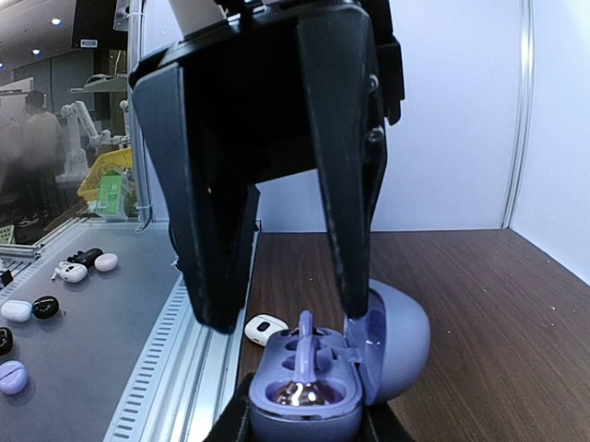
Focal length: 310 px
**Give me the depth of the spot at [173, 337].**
375 millimeters.

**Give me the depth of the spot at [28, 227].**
2392 millimeters.

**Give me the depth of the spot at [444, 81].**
663 millimeters.

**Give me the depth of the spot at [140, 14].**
558 millimeters.

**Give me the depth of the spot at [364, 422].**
67 millimeters.

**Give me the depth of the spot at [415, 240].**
681 millimeters.

